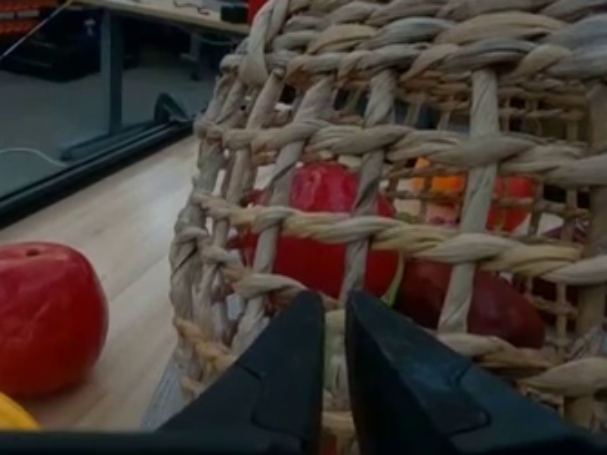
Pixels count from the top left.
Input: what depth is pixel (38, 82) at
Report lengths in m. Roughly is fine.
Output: Looks like 3.76 m.
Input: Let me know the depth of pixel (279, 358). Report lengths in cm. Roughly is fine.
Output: Looks like 8 cm.
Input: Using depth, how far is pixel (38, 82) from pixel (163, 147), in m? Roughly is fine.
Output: Around 3.50 m, point to point.
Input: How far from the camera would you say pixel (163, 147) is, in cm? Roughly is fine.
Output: Depth: 74 cm.
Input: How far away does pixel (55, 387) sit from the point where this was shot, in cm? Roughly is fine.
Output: 31 cm.
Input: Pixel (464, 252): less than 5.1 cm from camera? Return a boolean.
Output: False
